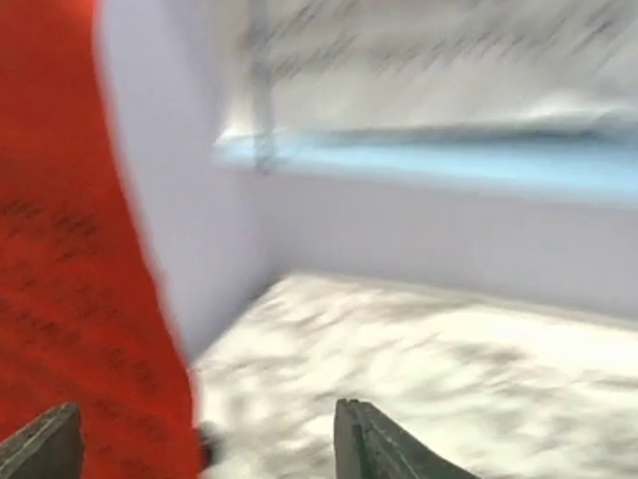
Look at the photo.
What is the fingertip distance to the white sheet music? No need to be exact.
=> 6 inches
